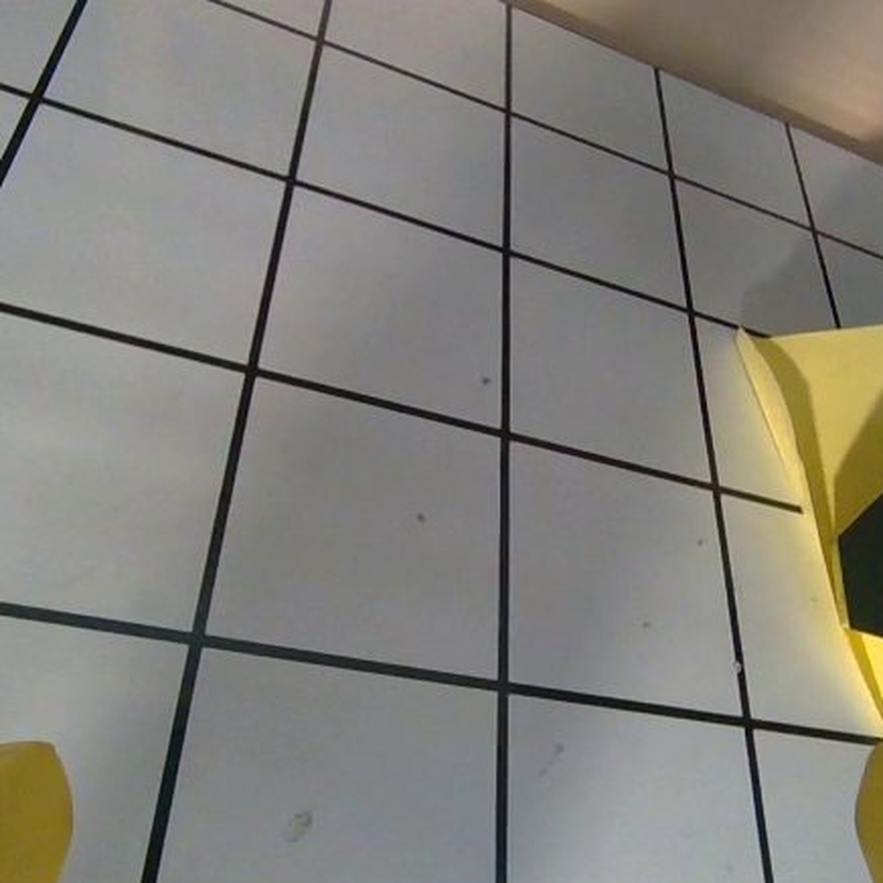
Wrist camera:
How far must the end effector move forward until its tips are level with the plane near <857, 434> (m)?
0.263 metres more.
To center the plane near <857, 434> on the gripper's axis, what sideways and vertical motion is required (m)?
The gripper should go 0.179 metres right and 0.064 metres down.
